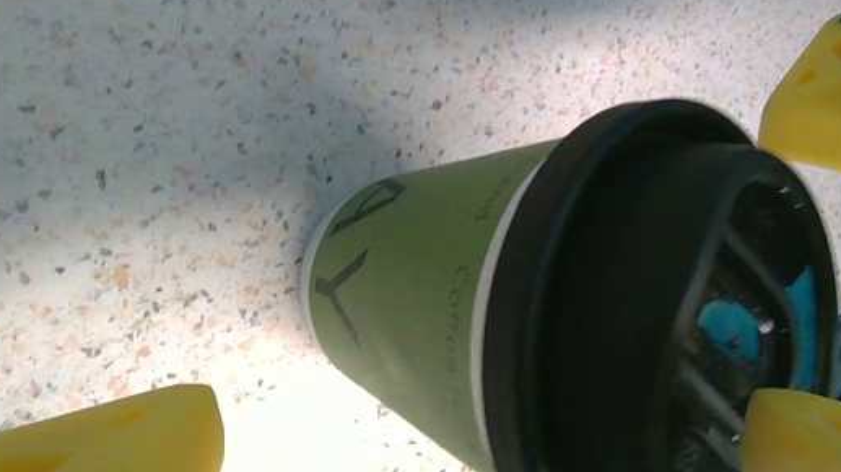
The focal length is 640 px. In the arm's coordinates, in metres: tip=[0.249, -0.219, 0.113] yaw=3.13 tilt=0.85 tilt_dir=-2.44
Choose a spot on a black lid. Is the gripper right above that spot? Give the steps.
Black lid: at (664, 288)
Going straight down, the gripper lands at: (480, 418)
Gap right in the picture ≈ 0.015 m
Gap up in the picture ≈ 0.020 m
Picture right, in the arm's axes = (cos(yaw), sin(yaw)) = (cos(3.13), sin(3.13)) = (-1.000, 0.012)
Picture up, in the arm's axes = (-sin(yaw), cos(yaw)) = (-0.012, -1.000)
Move = gap right × picture right + gap up × picture up = 0.015 × (-1.000, 0.012) + 0.020 × (-0.012, -1.000) = (-0.015, -0.020) m
Goal = tip + move = (0.249, -0.219) + (-0.015, -0.020) = (0.234, -0.239) m
Distance to move = √((-0.015)² + (-0.020)²) = 0.025 m
Lined up (within 0.02 m)? 0.025 ≥ 0.02, so no
